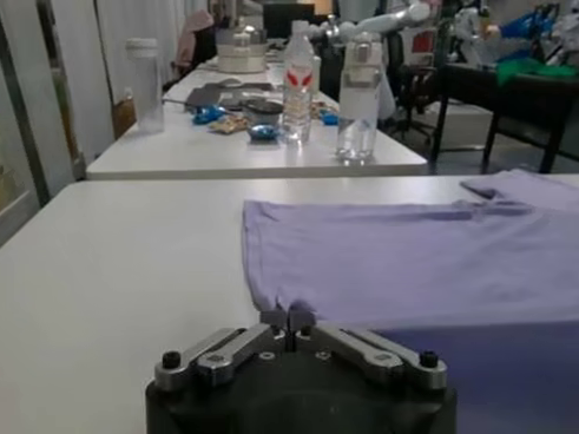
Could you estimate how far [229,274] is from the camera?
1.205 ft

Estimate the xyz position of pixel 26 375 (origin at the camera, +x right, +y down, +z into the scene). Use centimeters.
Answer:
(-17.9, 10.8, 24.9)

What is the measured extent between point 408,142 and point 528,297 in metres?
3.606

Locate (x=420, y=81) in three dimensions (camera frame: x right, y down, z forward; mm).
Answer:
(1117, -1157, 3432)

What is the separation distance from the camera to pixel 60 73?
61.2 cm

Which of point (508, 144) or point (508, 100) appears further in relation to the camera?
point (508, 144)

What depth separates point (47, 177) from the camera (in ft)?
5.946

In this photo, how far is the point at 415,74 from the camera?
3.583 meters

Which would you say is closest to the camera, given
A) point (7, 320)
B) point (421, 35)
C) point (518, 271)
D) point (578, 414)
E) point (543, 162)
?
point (578, 414)

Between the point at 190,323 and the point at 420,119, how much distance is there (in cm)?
426.3

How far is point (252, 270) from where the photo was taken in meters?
0.371

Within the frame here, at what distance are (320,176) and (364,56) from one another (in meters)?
0.203

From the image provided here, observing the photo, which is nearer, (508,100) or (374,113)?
(374,113)

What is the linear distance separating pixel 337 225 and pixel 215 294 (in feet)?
0.596

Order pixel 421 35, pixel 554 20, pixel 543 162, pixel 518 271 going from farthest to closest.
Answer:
1. pixel 554 20
2. pixel 421 35
3. pixel 543 162
4. pixel 518 271

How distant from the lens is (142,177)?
0.626m

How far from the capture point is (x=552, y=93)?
2121 mm

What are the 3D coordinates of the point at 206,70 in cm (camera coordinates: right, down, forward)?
(-46.7, -82.2, 216.5)

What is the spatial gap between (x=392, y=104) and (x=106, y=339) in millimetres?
2262

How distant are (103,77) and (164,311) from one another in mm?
2760

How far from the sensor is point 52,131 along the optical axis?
187.0 centimetres

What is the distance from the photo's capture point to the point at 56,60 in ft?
1.972

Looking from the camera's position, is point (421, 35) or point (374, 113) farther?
point (421, 35)
